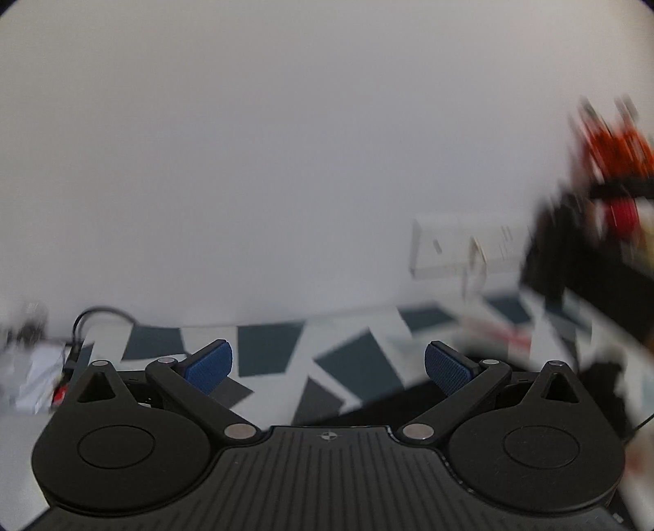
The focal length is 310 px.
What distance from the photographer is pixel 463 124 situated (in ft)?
1.238

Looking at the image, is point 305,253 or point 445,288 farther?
point 445,288

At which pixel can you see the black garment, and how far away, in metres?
(393, 394), 0.293 metres

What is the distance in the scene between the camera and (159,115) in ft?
0.941

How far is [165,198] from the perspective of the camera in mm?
332

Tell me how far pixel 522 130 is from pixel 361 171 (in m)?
0.309

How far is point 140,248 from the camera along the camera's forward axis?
34.8cm

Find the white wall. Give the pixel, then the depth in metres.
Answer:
[286, 163], 0.353 metres

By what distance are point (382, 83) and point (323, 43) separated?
0.091 metres

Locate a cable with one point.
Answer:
(102, 308)

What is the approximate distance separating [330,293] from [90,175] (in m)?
0.378

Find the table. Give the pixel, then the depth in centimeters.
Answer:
(270, 347), 37.2 centimeters

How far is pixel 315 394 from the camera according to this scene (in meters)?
0.305

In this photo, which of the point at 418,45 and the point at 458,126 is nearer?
the point at 418,45

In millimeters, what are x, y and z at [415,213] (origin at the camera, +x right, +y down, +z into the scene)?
(125, -80, 420)

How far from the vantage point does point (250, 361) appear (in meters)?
0.348

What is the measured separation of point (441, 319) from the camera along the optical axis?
1.429 ft

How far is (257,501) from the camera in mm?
36

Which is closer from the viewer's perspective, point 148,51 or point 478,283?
point 148,51

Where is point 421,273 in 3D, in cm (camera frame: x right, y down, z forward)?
(14.6, 0.7, 46.3)

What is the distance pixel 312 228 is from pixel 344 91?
0.184 metres
